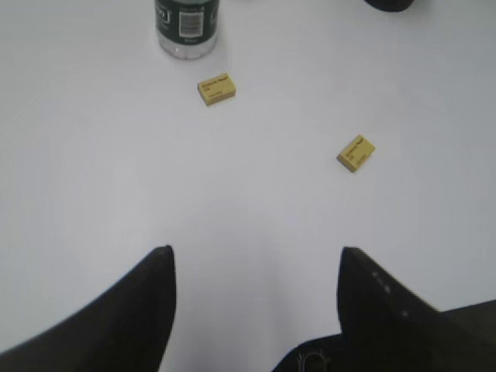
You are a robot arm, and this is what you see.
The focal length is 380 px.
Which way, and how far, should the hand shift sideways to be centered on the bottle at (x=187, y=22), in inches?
Around 2.2 inches left.
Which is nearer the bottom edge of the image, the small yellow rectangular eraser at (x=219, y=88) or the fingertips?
The fingertips are closer to the bottom edge than the small yellow rectangular eraser at (x=219, y=88).
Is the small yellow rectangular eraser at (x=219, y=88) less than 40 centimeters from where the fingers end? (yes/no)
yes
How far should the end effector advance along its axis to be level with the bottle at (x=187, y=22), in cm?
24.8 centimeters ahead.
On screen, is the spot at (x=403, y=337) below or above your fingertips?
The spot at (x=403, y=337) appears below the fingertips in the picture.
